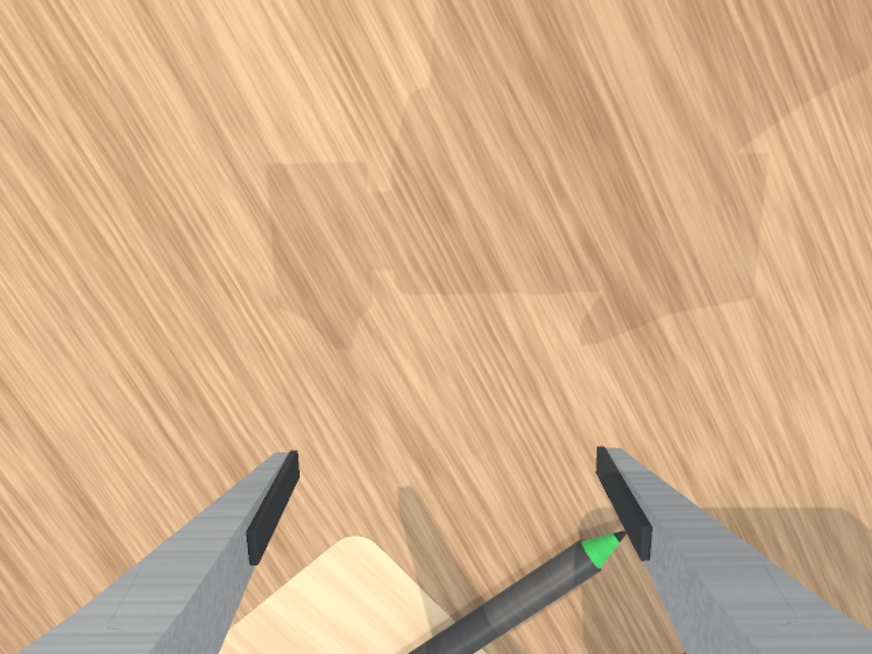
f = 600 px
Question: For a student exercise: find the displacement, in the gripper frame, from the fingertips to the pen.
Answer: Right by 0.024 meters, down by 0.066 meters, forward by 0.042 meters.

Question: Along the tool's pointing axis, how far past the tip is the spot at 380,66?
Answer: About 0.054 meters.

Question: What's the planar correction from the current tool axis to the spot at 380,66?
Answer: Left by 0.017 meters, up by 0.085 meters.

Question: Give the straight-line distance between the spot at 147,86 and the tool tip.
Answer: About 0.124 meters.

